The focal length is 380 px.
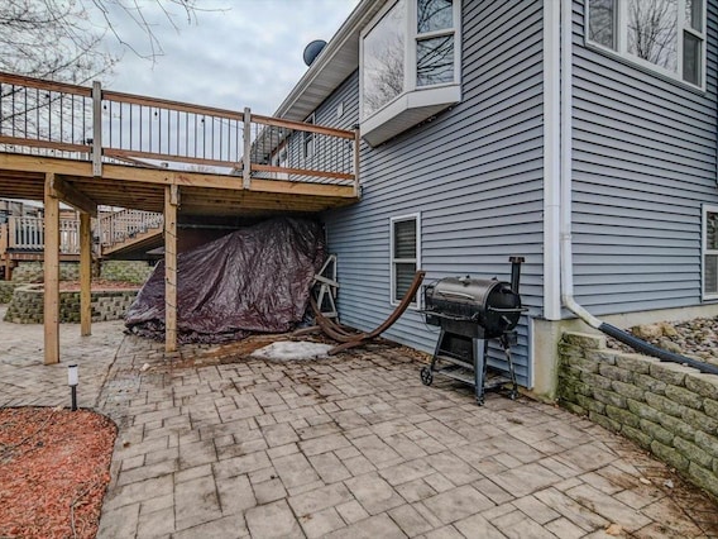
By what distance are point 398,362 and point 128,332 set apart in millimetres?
5366

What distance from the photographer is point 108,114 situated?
5.04 metres

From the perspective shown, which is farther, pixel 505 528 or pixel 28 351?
pixel 28 351

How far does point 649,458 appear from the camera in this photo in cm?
265

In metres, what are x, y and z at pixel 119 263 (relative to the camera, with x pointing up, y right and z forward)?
(0.21, -8.92, 13.94)

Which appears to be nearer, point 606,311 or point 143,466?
point 143,466

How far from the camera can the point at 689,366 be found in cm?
281

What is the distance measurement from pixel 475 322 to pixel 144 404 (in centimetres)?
329

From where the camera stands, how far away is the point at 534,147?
3.77 meters

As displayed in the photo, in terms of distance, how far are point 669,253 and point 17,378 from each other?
801cm

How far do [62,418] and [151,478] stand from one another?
165cm

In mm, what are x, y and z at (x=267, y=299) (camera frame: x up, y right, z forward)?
(-580, -1796, 7359)

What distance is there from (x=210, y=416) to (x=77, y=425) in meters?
1.07

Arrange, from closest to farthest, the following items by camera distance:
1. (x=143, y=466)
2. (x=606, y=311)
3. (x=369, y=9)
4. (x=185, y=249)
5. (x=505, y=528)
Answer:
(x=505, y=528)
(x=143, y=466)
(x=606, y=311)
(x=369, y=9)
(x=185, y=249)

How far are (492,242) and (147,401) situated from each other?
3.98 meters

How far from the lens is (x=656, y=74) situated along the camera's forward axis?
437 cm

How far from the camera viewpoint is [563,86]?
3.60 meters

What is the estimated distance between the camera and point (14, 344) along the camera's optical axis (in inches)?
247

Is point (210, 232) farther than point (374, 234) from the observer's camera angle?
Yes

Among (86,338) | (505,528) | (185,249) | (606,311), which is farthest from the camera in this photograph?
(185,249)

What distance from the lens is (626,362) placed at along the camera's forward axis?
2962mm

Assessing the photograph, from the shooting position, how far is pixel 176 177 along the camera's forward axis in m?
5.54

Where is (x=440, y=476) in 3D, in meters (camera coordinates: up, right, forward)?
(-1.31, 0.52, 2.39)
